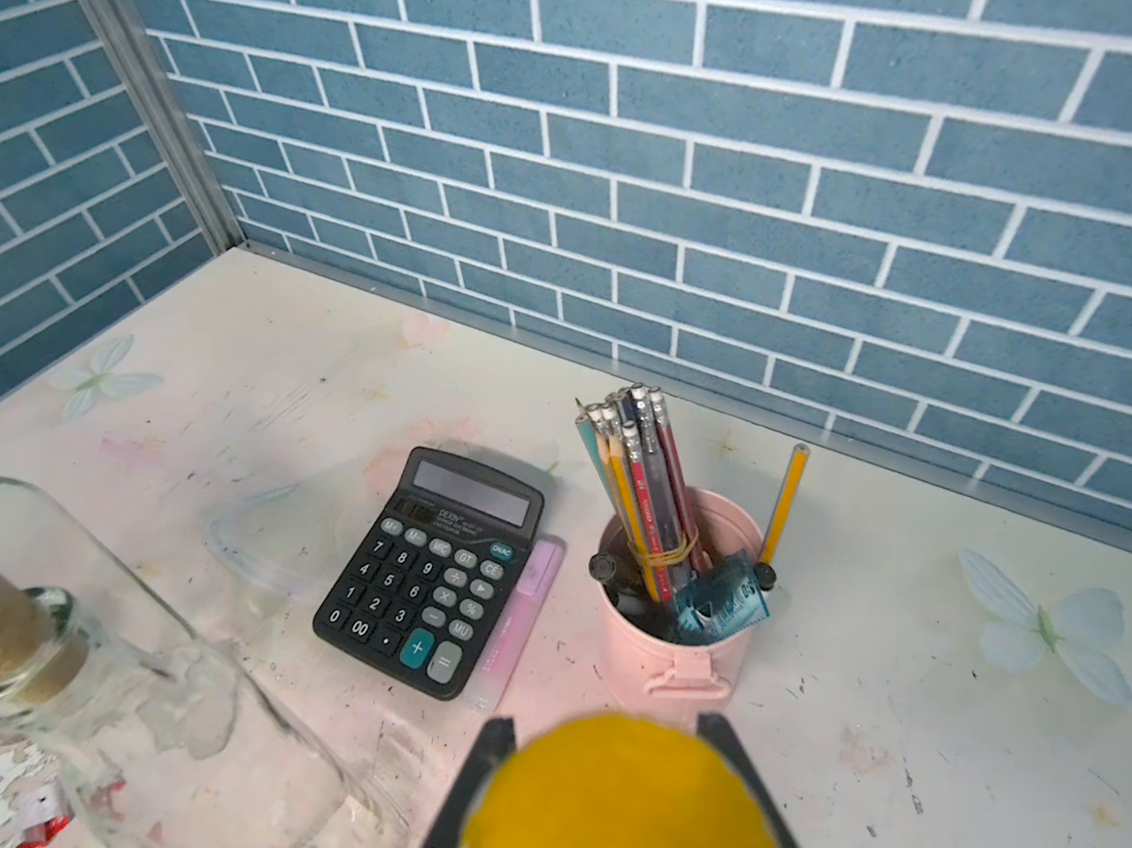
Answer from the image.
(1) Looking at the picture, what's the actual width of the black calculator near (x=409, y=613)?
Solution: about 0.118 m
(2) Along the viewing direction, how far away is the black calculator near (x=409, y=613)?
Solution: about 0.416 m
